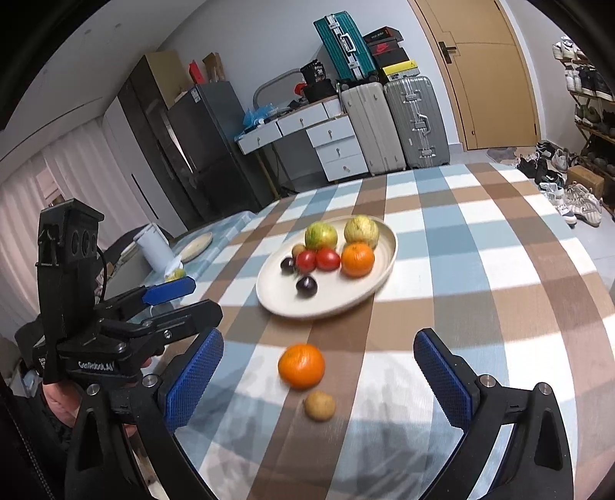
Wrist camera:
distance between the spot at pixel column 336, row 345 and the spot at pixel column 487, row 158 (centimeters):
224.0
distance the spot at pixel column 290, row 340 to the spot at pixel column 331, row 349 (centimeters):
5.4
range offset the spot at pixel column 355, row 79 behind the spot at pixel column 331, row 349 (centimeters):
110.8
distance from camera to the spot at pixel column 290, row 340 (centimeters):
26.0
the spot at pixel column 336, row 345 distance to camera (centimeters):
23.2
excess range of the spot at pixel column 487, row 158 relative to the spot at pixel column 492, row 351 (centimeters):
138.8
